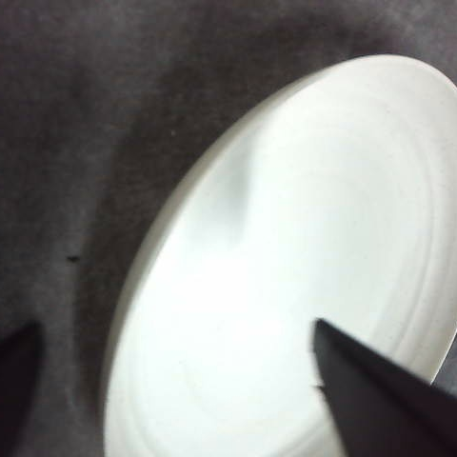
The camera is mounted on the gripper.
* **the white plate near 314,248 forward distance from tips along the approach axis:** 6 cm
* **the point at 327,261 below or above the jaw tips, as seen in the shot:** Above
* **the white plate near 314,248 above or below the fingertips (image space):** Above
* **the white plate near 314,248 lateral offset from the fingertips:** Right by 5 cm
